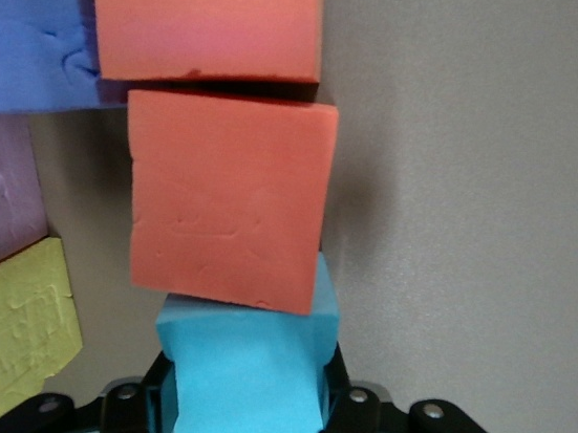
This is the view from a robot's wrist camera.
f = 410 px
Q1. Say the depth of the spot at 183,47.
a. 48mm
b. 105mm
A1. b

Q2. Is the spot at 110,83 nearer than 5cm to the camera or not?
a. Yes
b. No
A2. b

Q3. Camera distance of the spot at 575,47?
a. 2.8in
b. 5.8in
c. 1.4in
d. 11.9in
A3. b

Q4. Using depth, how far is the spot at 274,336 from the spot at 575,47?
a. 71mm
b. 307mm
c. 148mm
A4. c

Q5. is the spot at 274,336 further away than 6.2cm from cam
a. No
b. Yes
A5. b

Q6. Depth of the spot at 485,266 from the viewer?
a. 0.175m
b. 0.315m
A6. a

